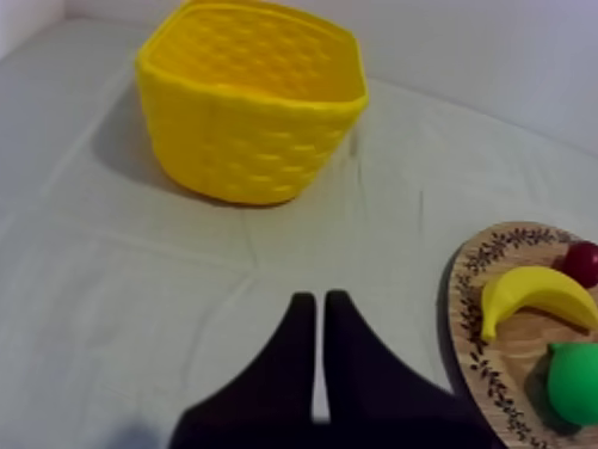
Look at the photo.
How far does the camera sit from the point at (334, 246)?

407 mm.

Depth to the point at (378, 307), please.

366 mm.

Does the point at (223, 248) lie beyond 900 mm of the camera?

No.

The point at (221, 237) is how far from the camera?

387 mm.

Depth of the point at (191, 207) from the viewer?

405 mm.

